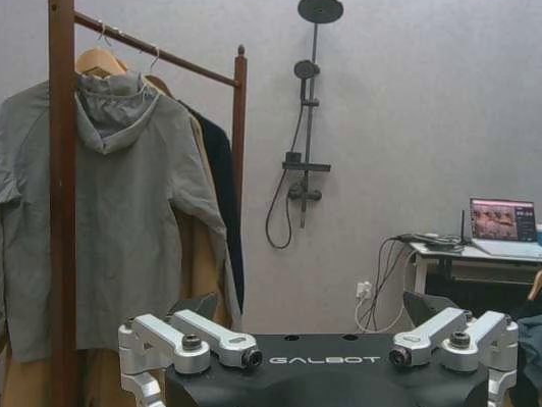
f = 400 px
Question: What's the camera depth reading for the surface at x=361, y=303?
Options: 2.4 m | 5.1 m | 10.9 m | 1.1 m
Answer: 2.4 m

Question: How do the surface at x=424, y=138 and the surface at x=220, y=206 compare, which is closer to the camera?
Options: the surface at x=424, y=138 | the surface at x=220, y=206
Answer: the surface at x=220, y=206

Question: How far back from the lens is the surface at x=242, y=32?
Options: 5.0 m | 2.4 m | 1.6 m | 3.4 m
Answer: 2.4 m

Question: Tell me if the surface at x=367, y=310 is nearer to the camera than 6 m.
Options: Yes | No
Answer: Yes

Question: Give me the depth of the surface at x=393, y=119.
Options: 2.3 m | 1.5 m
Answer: 2.3 m

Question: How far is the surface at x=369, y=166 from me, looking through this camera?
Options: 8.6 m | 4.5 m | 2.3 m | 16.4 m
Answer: 2.3 m

